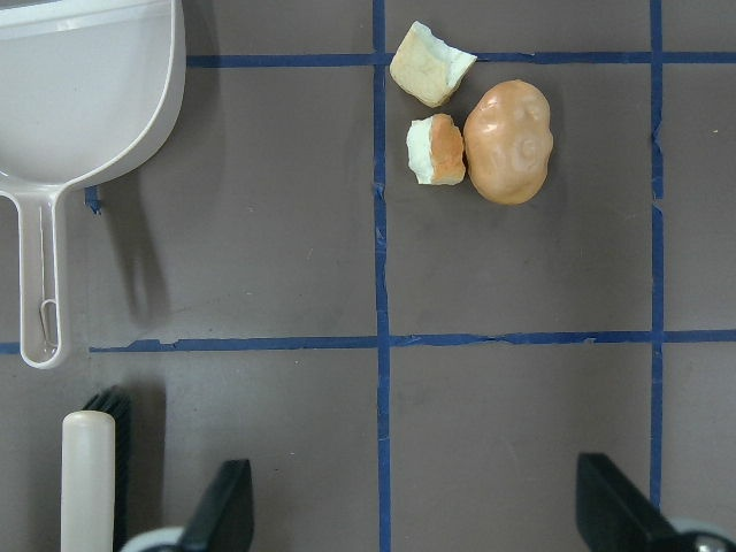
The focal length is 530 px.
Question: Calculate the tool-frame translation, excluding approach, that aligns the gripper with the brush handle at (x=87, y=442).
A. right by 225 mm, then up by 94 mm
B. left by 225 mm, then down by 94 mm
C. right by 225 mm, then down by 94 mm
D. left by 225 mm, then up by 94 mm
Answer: B. left by 225 mm, then down by 94 mm

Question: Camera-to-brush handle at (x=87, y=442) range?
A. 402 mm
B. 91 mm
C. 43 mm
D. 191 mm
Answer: A. 402 mm

